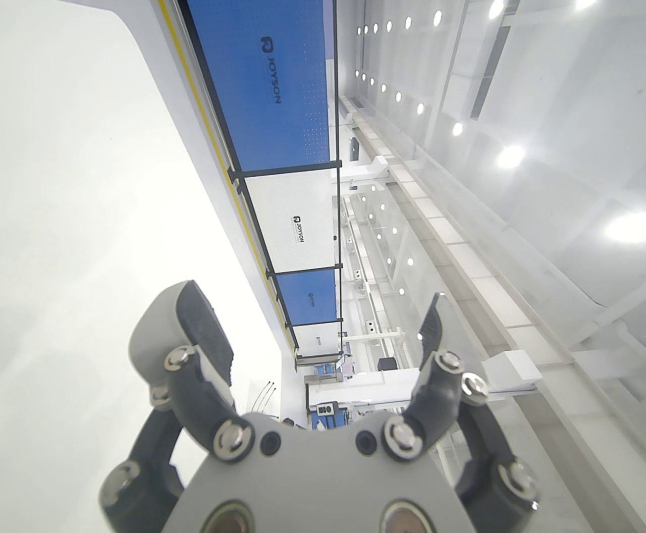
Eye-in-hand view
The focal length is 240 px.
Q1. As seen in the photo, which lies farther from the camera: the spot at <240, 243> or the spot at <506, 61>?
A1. the spot at <506, 61>

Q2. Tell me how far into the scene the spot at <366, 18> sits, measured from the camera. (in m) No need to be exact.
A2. 6.1m

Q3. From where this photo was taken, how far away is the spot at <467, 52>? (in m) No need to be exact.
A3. 3.7m

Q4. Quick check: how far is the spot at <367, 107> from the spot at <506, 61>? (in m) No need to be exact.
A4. 4.6m

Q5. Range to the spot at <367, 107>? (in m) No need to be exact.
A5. 6.9m

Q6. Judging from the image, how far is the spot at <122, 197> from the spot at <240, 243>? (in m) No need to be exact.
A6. 1.9m

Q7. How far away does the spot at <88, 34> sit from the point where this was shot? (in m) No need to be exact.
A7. 0.2m

